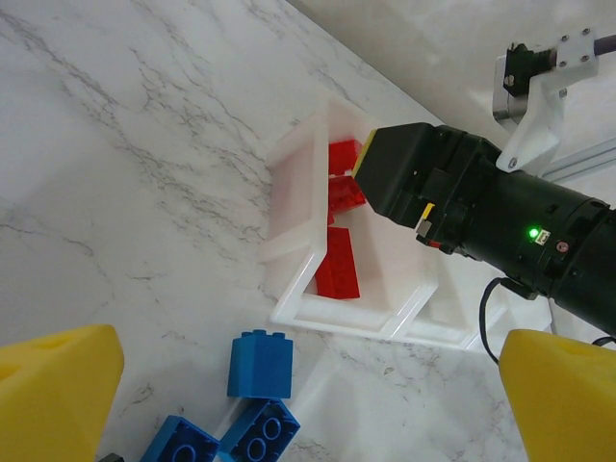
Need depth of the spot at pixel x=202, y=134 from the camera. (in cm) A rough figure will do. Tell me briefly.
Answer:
It's roughly 31 cm from the lens.
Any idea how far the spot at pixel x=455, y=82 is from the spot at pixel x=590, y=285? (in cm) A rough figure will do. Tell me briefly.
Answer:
48 cm or so.
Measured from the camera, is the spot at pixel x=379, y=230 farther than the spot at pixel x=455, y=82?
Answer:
no
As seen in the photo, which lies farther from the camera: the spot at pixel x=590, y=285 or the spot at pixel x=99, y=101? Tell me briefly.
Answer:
the spot at pixel x=99, y=101
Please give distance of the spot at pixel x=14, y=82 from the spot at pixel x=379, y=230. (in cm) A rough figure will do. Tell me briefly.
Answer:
My estimate is 29 cm.
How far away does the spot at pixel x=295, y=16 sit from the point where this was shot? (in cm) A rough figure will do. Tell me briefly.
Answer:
It's about 44 cm away.
